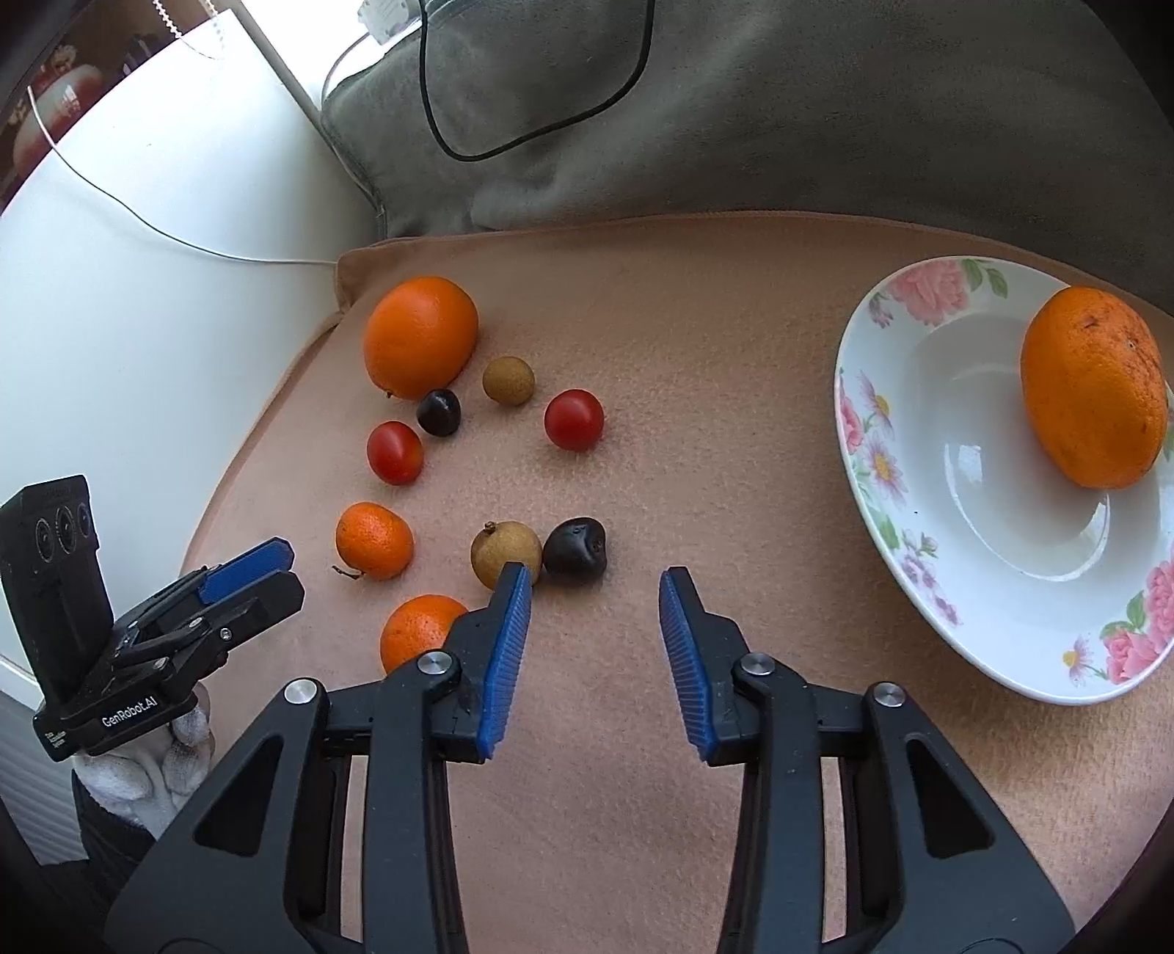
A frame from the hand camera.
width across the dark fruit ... 1 in
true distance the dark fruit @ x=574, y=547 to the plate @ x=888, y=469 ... 4 in
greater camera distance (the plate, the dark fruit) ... the dark fruit
